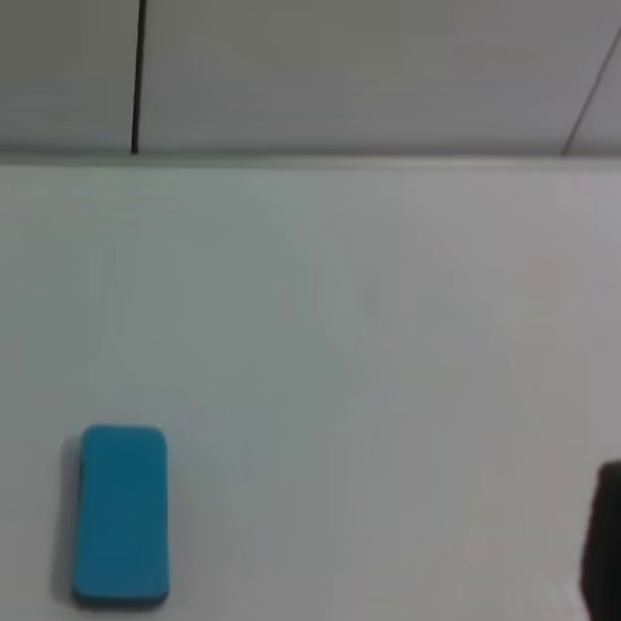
object width the eraser (millimeters) ... 45
